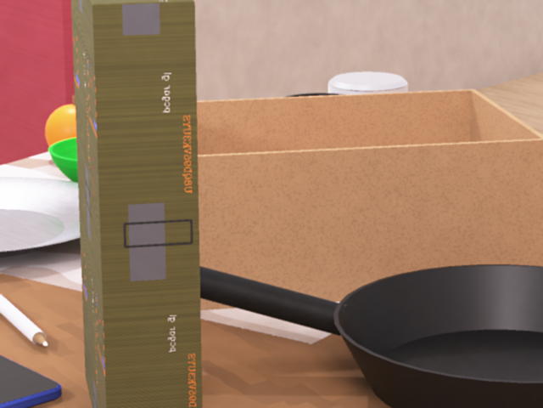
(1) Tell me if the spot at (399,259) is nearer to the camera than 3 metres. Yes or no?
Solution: yes
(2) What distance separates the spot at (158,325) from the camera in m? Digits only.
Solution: 0.97
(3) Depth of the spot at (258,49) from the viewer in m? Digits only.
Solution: 5.20
